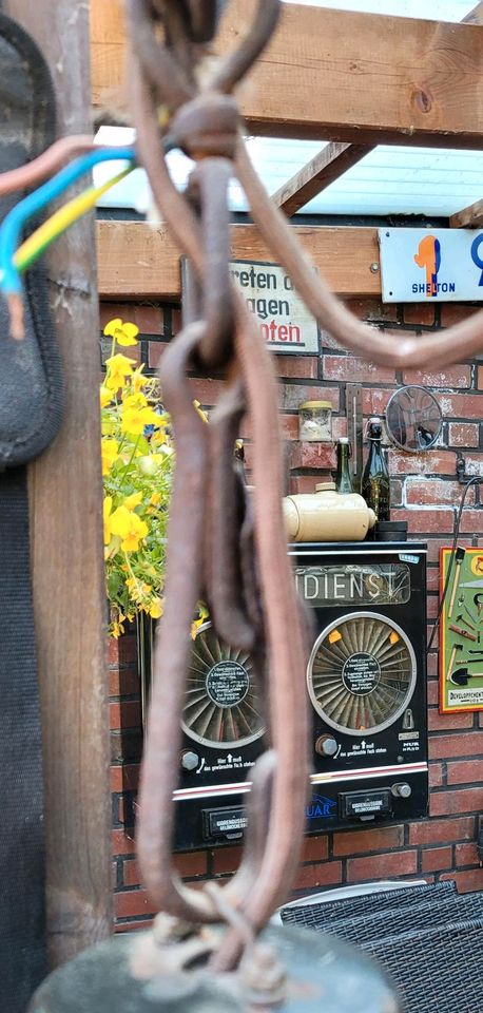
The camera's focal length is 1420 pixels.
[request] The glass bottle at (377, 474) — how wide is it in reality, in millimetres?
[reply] around 70 millimetres
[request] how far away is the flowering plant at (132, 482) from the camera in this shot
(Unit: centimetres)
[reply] around 245.3 centimetres
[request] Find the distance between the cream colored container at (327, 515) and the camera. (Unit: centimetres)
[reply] around 360.4 centimetres
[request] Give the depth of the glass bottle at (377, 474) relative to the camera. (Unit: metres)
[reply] around 3.910 metres
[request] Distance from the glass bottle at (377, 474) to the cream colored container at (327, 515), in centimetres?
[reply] around 36.1 centimetres
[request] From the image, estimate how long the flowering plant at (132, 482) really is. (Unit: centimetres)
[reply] around 53.5 centimetres
